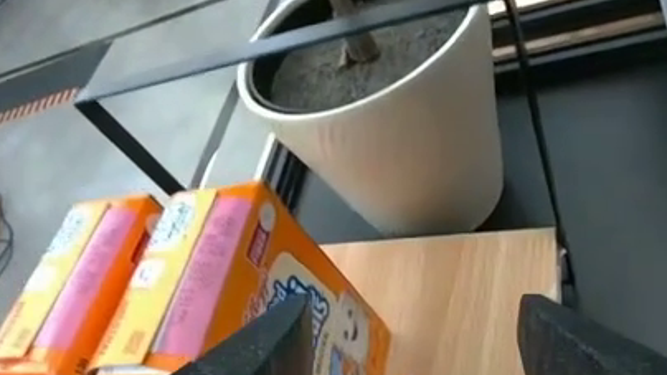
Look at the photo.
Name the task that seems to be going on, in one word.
Grasping
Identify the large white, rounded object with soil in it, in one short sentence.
It is a plant pot.
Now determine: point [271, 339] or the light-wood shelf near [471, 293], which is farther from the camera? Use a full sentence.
Of point [271, 339] and the light-wood shelf near [471, 293], the more remote from the camera is the light-wood shelf near [471, 293].
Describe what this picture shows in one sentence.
Dark gripper fingers are near two orange boxes and a light-wood surface, with a large white plant pot behind them.
